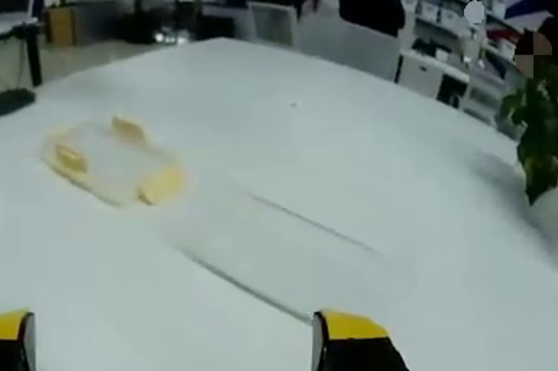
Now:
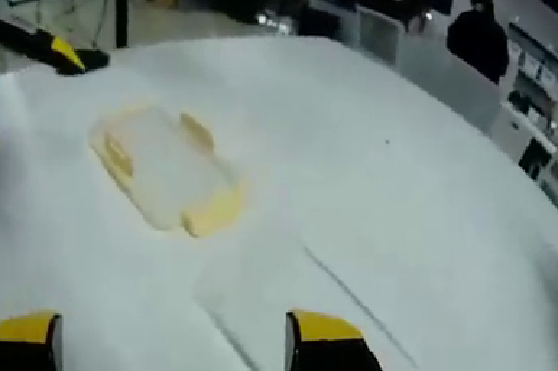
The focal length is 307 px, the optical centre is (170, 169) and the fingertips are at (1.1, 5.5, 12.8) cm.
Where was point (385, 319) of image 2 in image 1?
[346, 232]
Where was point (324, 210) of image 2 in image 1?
[256, 165]
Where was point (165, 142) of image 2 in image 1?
[104, 144]
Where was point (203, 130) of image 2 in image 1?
[134, 127]
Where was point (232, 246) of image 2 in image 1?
[184, 204]
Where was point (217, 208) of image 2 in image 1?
[163, 181]
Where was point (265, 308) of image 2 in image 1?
[230, 240]
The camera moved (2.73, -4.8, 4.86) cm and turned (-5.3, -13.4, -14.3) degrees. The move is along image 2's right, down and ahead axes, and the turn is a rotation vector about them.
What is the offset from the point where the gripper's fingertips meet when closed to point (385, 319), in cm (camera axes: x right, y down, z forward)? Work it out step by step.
Same point in image 1: (346, 232)
Lens distortion: too large to triangulate
Estimated depth ≈ 19.1 cm
Right of the camera ≈ 18.4 cm
Down from the camera ≈ 12.9 cm
From the fingertips = (right, down, depth) - fingertips = (18.4, 12.9, 19.1) - (1.1, 5.5, 12.8) = (17.3, 7.4, 6.3) cm
Between the fingers? no
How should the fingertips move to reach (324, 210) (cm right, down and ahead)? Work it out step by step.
Same point in image 1: (256, 165)
Lens distortion: too large to triangulate
Estimated depth ≈ 29.1 cm
Right of the camera ≈ 16.2 cm
Down from the camera ≈ 4.3 cm
From the fingertips = (right, down, depth) - fingertips = (16.2, 4.3, 29.1) - (1.1, 5.5, 12.8) = (15.1, -1.2, 16.3) cm
Between the fingers? no
